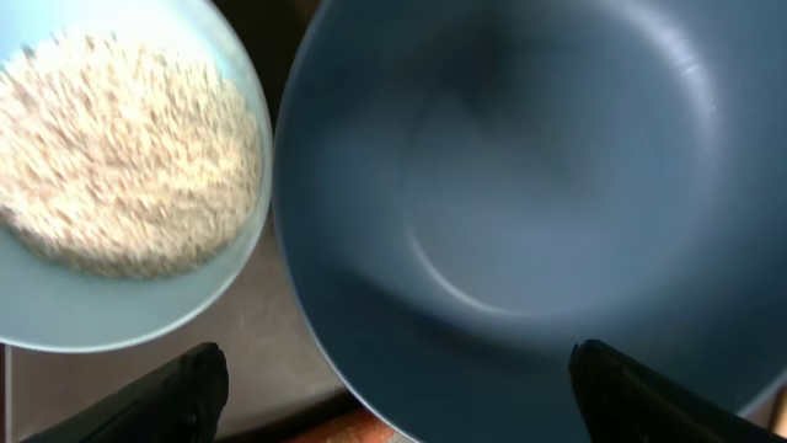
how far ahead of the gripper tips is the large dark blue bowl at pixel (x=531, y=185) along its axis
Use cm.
About 9.1 cm.
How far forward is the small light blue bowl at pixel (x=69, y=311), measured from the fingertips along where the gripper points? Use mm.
About 35 mm.
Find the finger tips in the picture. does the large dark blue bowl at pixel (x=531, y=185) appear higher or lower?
Higher.
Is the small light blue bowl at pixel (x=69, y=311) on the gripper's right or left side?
Left.
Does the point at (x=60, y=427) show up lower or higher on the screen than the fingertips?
Lower.
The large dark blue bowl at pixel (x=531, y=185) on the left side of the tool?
No.
